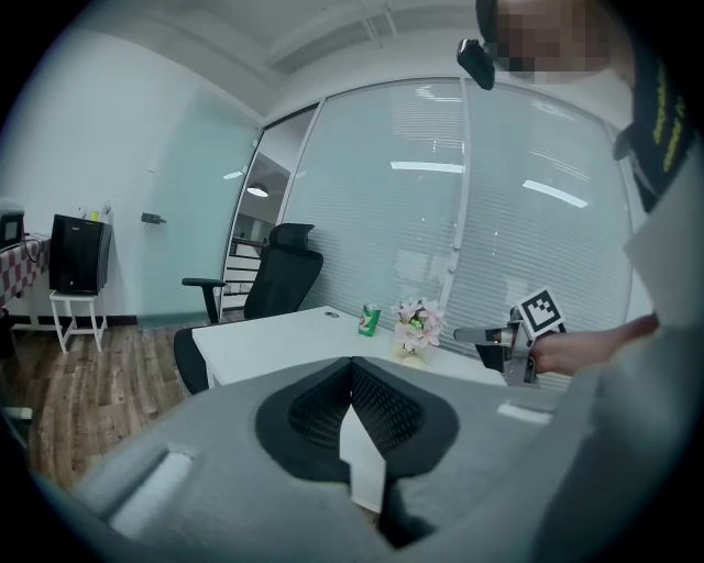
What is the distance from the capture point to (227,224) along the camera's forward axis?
1511 mm

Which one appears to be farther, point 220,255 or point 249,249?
point 249,249

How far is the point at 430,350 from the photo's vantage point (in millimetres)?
573

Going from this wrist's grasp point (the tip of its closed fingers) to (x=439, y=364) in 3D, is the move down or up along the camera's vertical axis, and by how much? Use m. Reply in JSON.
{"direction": "down", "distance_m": 0.230}

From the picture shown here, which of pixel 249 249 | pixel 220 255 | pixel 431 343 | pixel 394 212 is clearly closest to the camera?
pixel 431 343

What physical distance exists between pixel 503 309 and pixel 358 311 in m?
0.670

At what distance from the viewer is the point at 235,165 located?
1.372 m

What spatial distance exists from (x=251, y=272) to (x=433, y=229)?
2310mm

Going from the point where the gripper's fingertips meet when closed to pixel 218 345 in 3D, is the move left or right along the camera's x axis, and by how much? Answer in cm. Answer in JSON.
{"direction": "left", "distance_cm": 30.9}

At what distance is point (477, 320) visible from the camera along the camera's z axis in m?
0.590

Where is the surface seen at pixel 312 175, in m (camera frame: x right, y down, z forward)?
(-0.261, -0.705, 1.010)

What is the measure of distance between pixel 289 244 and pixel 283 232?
0.104m

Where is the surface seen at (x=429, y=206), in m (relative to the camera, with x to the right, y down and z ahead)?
(0.363, -0.338, 0.693)

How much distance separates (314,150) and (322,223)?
627 millimetres

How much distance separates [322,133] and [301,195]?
532 millimetres

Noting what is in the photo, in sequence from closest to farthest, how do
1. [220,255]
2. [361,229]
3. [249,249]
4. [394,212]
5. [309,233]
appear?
[394,212]
[361,229]
[309,233]
[220,255]
[249,249]

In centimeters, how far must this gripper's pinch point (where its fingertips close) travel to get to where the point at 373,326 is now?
49.0

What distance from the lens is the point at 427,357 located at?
50.8 centimetres

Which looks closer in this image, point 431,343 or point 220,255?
point 431,343

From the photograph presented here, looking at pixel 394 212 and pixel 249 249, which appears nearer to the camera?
pixel 394 212

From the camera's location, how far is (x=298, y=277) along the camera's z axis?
818 millimetres

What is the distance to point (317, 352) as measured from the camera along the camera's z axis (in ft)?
1.348

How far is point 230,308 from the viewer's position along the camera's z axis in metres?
1.946

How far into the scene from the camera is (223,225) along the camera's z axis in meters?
1.485

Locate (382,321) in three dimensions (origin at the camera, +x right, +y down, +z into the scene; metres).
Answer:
(0.149, 0.208, 0.780)

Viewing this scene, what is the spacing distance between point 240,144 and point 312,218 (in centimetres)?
150.1

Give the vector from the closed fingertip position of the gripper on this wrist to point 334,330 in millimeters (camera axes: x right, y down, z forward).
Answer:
(-67, 133, 469)
